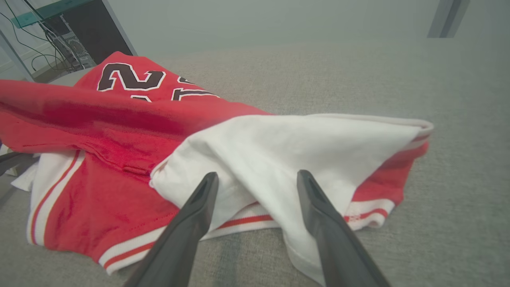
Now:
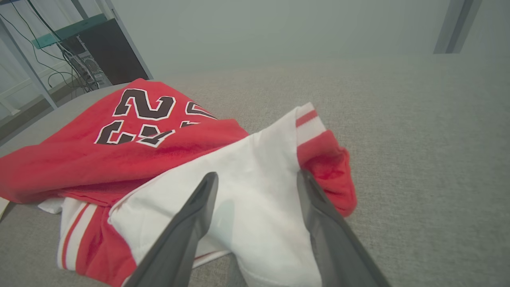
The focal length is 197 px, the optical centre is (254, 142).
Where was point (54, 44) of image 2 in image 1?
[36, 24]
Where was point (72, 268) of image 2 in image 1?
[41, 242]
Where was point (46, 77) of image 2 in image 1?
[29, 59]
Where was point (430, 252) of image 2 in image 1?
[404, 225]
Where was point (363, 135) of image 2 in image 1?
[346, 112]
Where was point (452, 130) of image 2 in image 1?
[435, 108]
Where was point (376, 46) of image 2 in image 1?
[369, 30]
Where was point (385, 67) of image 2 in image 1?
[374, 47]
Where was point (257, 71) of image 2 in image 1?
[245, 50]
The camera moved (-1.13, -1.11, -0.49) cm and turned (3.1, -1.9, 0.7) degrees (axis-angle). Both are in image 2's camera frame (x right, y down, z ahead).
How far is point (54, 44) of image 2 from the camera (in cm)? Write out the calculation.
Same point in image 1: (36, 24)
Lens distortion: too large to triangulate
Estimated depth ~ 81.8 cm
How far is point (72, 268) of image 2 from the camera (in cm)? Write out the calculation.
Same point in image 1: (41, 242)
Lens distortion: too large to triangulate
Estimated depth ~ 13.0 cm
